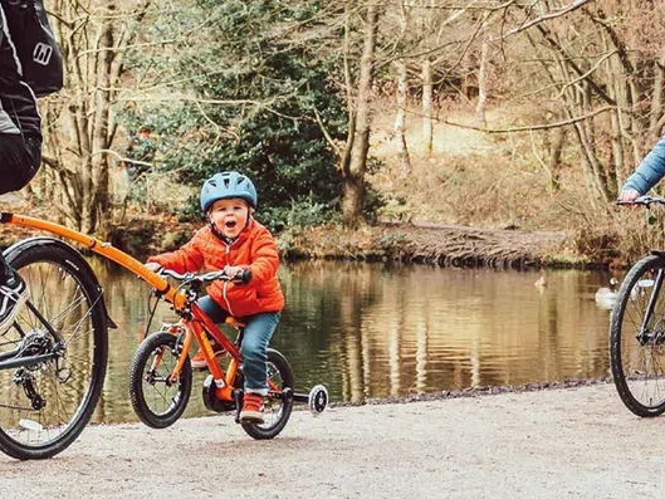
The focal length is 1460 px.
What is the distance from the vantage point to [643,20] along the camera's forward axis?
21.3m

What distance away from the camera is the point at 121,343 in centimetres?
1350

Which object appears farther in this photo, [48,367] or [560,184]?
[560,184]

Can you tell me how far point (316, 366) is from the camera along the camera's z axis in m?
12.3

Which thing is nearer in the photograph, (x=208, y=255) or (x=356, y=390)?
(x=208, y=255)

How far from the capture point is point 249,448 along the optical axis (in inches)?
238

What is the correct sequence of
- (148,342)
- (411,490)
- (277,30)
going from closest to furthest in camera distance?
(411,490) → (148,342) → (277,30)

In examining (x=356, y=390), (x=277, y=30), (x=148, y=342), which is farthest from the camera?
(x=277, y=30)

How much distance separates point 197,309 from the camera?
20.0 ft

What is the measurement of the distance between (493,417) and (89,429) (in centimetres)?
195

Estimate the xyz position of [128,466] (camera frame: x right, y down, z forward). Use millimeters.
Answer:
(-755, 807, 5390)

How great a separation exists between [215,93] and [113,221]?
3170mm

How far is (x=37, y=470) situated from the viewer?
5.23 metres

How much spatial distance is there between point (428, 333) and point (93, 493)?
10.5 metres

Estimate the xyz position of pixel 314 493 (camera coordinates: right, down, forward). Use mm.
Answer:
(-60, 824, 4940)

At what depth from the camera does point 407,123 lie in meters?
39.1

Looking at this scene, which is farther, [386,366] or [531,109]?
[531,109]

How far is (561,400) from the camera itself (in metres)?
7.82

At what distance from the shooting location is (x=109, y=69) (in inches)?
1097

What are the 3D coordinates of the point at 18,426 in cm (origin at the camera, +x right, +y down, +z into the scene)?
(-120, 68, 553)

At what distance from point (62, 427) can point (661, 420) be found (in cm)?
301

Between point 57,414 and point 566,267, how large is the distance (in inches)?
820

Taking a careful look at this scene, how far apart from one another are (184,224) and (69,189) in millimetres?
2448
